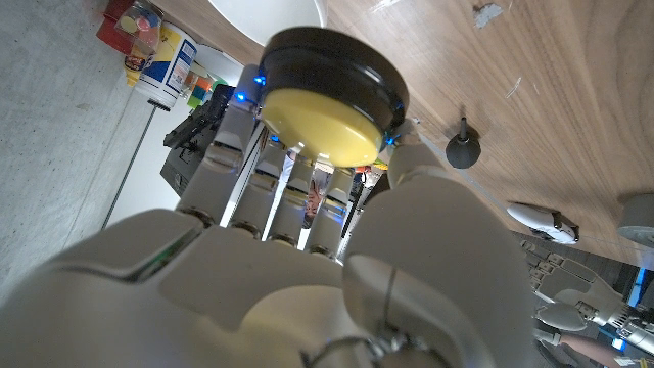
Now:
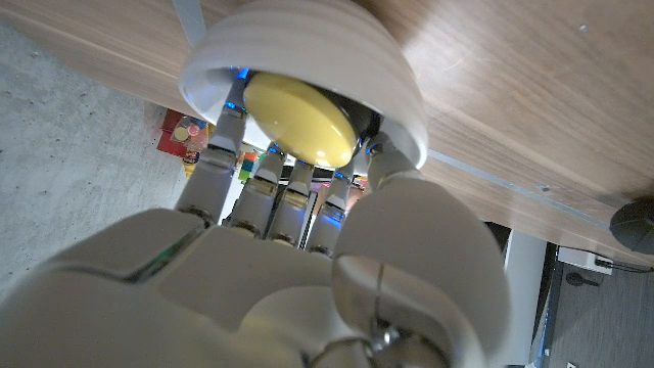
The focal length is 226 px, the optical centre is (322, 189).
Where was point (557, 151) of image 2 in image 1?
[412, 76]
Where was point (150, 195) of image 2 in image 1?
[83, 90]
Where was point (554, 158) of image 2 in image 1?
[413, 85]
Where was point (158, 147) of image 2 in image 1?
[98, 34]
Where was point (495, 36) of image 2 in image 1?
out of view
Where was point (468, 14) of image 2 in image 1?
out of view
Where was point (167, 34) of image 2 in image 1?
out of view
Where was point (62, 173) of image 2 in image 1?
out of view
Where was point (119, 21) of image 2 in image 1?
out of view
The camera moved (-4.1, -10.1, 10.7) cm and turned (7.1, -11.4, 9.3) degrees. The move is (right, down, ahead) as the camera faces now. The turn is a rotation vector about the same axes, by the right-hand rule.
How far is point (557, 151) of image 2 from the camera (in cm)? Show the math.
Same point in image 1: (412, 76)
Lens distortion: small, but non-square pixels can throw off triangulation
Depth: about 19.9 cm
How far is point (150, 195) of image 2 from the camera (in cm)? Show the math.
Same point in image 1: (83, 90)
Lens distortion: small, but non-square pixels can throw off triangulation
Depth: about 80.2 cm
